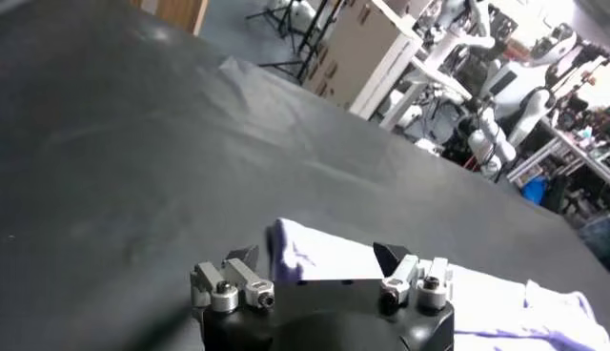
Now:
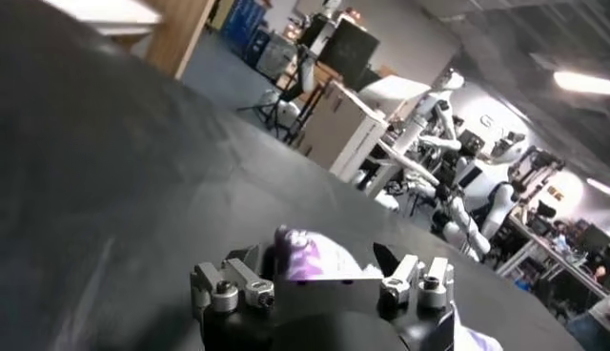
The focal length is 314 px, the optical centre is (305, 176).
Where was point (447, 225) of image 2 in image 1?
[473, 135]
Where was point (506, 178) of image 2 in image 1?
[543, 82]
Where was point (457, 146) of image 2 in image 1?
[491, 44]
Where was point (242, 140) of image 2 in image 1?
[305, 117]
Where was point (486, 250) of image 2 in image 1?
[510, 158]
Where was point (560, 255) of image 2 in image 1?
[584, 150]
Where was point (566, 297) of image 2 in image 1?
[581, 187]
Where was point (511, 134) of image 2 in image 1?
[556, 30]
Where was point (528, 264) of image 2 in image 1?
[549, 161]
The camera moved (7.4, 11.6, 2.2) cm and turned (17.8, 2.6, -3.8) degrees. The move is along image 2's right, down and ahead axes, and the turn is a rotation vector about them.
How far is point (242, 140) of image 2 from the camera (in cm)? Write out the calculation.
Match in image 1: (305, 117)
Lens distortion: small
With the camera's turn undone = (305, 117) rotated by (-17.8, -2.6, 3.8) degrees = (291, 215)
Disparity in y = 215 - 140 = 75 px
Pixels from centre = 215 - 176 = 39 px
Depth = (focal length · move down - pixels from centre · move ahead) / disparity = (314 · 11.6 - 39 · 2.2) / 75 = (3642.4 - 85.8) / 75 = 3556.6 / 75 = 47.4 cm
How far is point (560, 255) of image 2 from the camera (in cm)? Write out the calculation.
Match in image 1: (584, 150)
Lens distortion: small
With the camera's turn undone = (584, 150) rotated by (-17.8, -2.6, 3.8) degrees = (566, 266)
Disparity in y = 266 - 255 = 11 px
Pixels from centre = 266 - 176 = 90 px
Depth = (focal length · move down - pixels from centre · move ahead) / disparity = (314 · 11.6 - 90 · 2.2) / 11 = (3642.4 - 198) / 11 = 3444.4 / 11 = 313.1 cm
